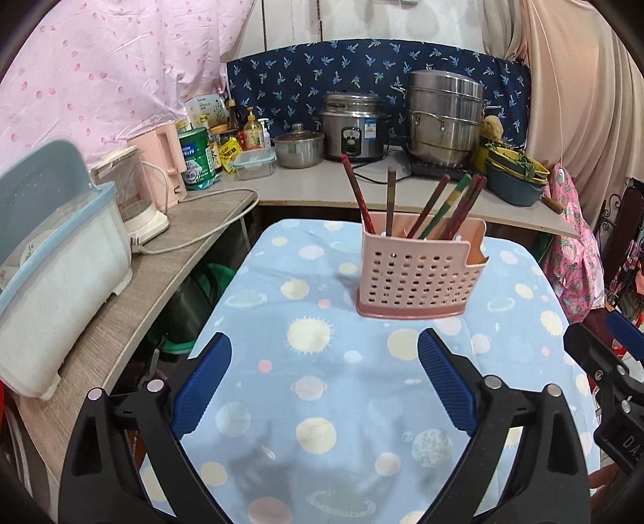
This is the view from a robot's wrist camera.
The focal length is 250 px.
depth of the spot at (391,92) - 86 cm
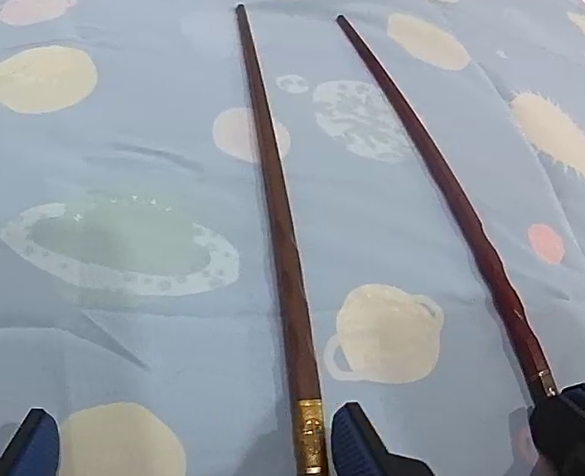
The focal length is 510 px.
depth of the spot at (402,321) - 16 cm
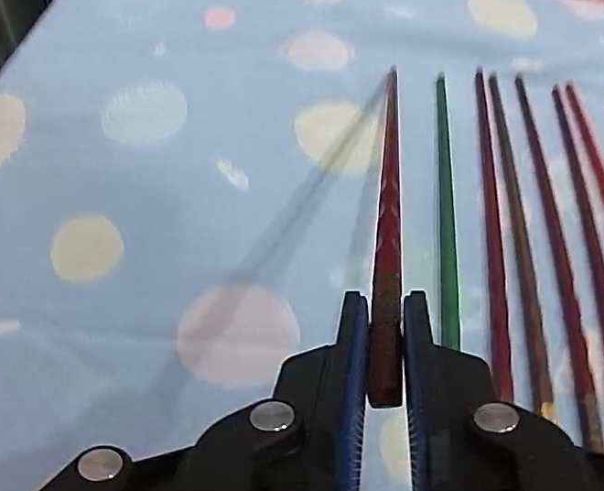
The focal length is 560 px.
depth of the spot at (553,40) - 34 cm
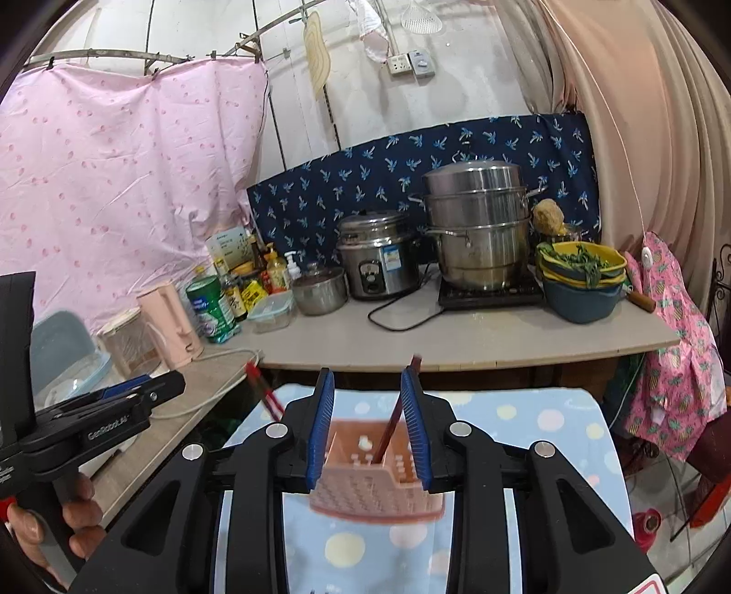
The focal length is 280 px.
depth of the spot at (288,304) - 85 cm
